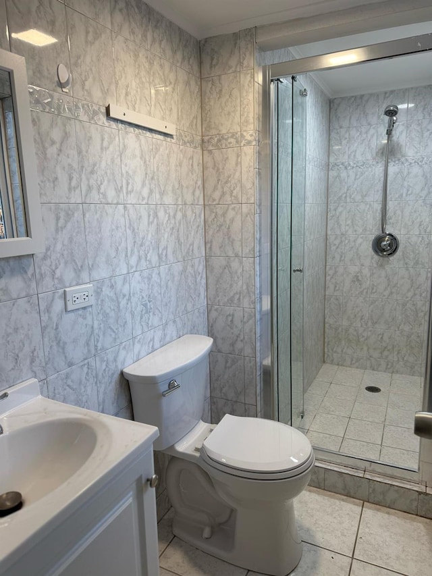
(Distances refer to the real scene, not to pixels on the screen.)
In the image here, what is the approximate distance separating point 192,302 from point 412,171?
209cm

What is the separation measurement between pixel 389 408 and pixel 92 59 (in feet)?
8.85

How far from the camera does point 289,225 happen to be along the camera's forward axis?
2.30 meters

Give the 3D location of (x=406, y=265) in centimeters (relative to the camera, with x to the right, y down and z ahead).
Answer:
(150, -18, 319)

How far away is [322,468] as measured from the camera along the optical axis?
2.17m

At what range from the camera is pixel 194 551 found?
182 centimetres

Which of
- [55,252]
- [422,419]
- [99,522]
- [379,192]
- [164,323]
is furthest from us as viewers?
[379,192]

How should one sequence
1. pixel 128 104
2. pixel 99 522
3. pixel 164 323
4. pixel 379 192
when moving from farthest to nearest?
pixel 379 192 > pixel 164 323 > pixel 128 104 > pixel 99 522

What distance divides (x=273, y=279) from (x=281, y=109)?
91 cm

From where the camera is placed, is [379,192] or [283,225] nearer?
[283,225]

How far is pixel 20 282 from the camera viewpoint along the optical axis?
1.23m

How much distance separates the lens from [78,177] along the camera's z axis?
4.66 feet

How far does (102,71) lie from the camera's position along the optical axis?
149 centimetres

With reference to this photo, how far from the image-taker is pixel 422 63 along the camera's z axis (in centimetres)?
257

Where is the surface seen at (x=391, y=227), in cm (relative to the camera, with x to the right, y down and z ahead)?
(139, -48, 320)

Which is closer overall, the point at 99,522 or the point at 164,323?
the point at 99,522

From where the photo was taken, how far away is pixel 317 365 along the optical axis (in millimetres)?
3328

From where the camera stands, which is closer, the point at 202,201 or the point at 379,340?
the point at 202,201

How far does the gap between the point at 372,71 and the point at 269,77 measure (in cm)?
110

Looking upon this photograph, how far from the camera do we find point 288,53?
2.32 m

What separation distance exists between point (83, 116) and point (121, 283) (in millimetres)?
633

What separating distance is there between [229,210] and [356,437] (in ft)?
5.21

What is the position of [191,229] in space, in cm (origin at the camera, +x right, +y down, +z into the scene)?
(-13, -31, 211)
